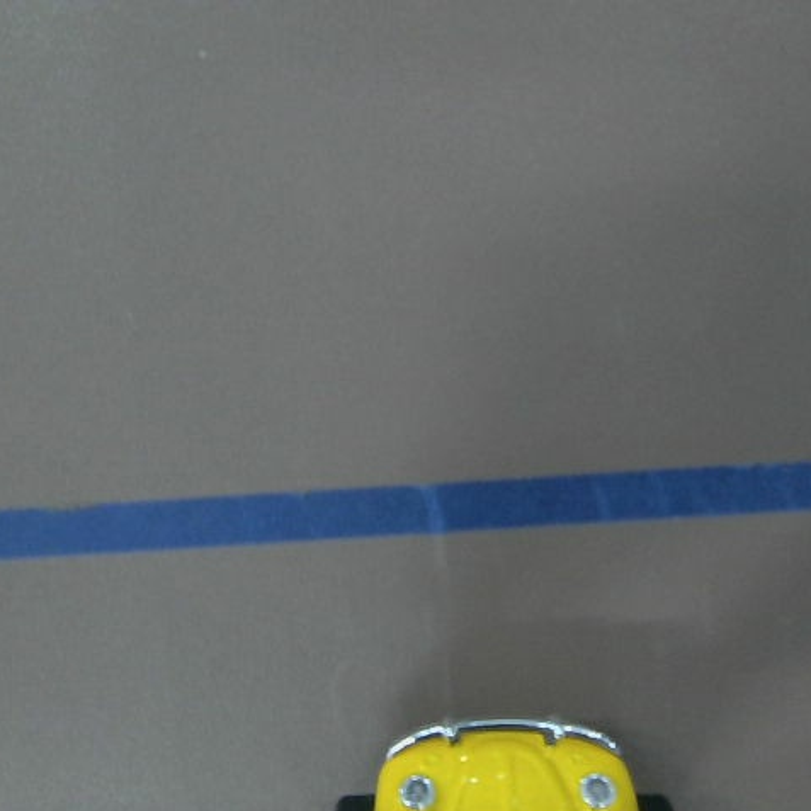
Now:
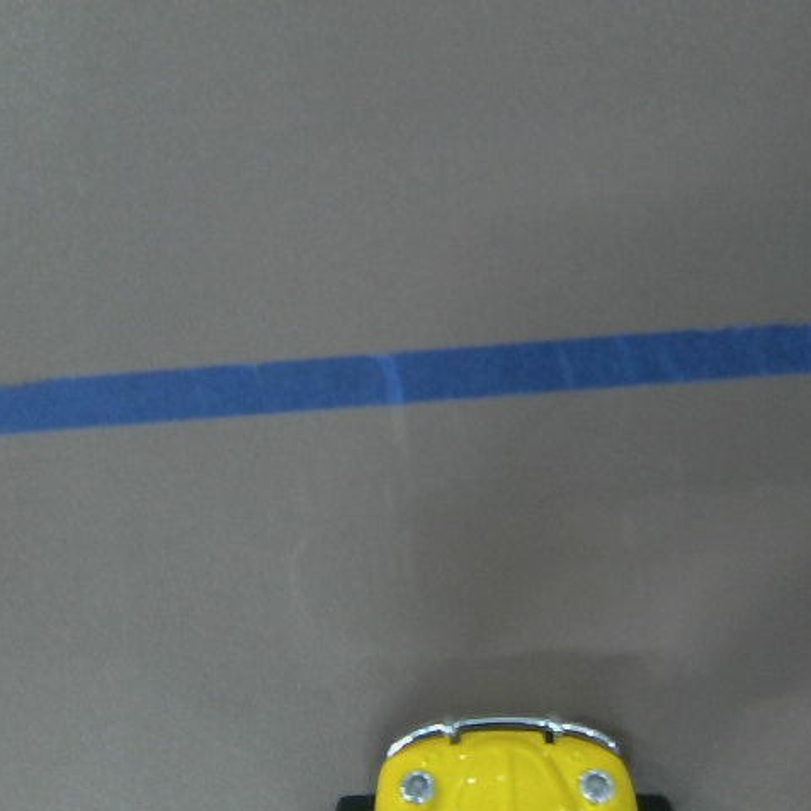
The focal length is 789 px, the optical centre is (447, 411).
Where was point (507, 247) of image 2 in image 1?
[547, 384]
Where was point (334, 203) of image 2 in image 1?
[380, 339]
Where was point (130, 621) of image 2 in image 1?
[175, 736]
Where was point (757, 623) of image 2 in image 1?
[780, 745]
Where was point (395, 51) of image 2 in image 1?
[442, 195]
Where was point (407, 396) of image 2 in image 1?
[447, 525]
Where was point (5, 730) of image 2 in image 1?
out of view
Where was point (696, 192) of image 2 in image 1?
[730, 335]
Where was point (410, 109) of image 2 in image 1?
[456, 250]
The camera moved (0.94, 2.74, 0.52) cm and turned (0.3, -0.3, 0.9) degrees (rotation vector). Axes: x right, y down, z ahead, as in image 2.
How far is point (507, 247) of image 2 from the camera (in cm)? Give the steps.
Same point in image 1: (547, 384)
Lens distortion: small
Without the rotation = (547, 384) rotated by (-0.3, 0.3, -0.9) degrees = (551, 387)
Disparity in y = 387 - 247 = 140 px
Pixels from centre = 387 - 411 = -24 px
Depth = (focal length · move down - pixels from centre · move ahead) / disparity = (789 · 2.74 - (-24) · 0.52) / 140 = (2161.86 - (-12.48)) / 140 = 2174.34 / 140 = 15.5 cm
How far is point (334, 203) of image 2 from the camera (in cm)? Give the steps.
Same point in image 1: (380, 339)
Lens distortion: small
Without the rotation = (380, 339) rotated by (-0.3, 0.3, -0.9) degrees = (383, 344)
Disparity in y = 344 - 203 = 141 px
Pixels from centre = 344 - 411 = -67 px
Depth = (focal length · move down - pixels from centre · move ahead) / disparity = (789 · 2.74 - (-67) · 0.52) / 141 = (2161.86 - (-34.84)) / 141 = 2196.7 / 141 = 15.6 cm
